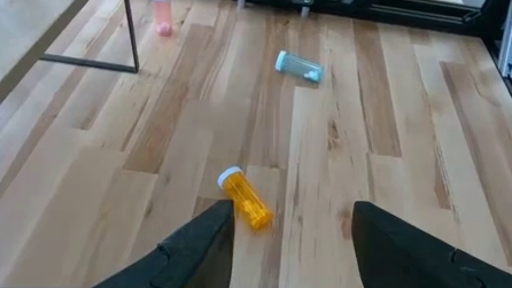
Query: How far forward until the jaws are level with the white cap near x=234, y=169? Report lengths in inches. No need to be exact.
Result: 9in
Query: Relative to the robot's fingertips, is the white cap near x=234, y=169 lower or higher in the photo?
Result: higher
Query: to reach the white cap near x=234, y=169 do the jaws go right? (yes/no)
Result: no
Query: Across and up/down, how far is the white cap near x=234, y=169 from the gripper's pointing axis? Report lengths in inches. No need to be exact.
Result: 2in to the left, 3in down
